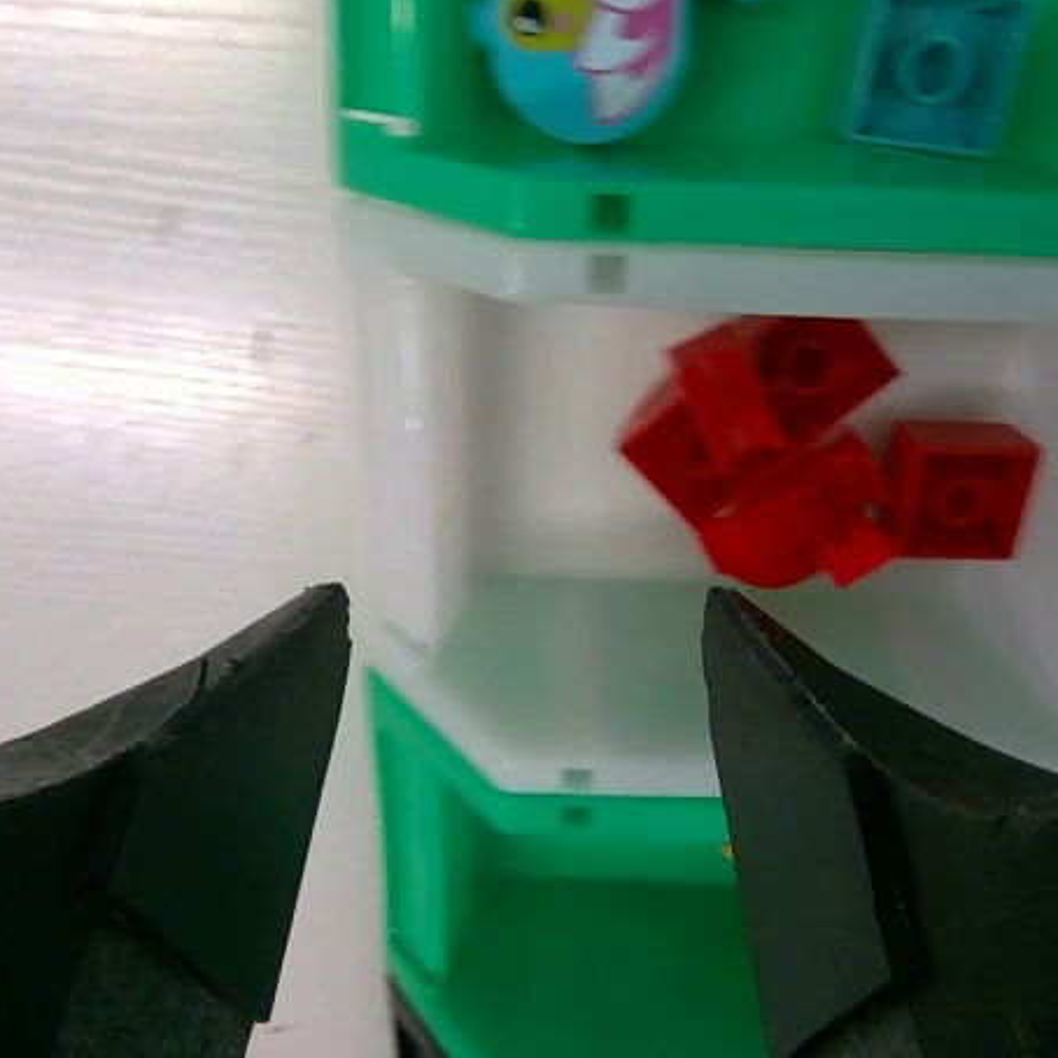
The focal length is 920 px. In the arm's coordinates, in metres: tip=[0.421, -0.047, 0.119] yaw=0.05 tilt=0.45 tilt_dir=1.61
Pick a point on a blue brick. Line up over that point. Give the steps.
Blue brick: at (942, 45)
Going straight down, the gripper lands at: (535, 403)
Offset right in the image ≈ 0.086 m
Offset up in the image ≈ 0.086 m
Image right, in the arm's axes = (cos(yaw), sin(yaw)) = (cos(0.05), sin(0.05)) = (0.999, 0.050)
Image up, in the arm's axes = (-sin(yaw), cos(yaw)) = (-0.050, 0.999)
Move = offset right × image right + offset up × image up = 0.086 × (0.999, 0.050) + 0.086 × (-0.050, 0.999) = (0.082, 0.090) m
Goal = tip + move = (0.421, -0.047) + (0.082, 0.090) = (0.503, 0.043) m
Distance to move = √(0.082² + 0.090²) = 0.122 m
Lined up already (within 0.02 m)? 0.122 ≥ 0.02, so no
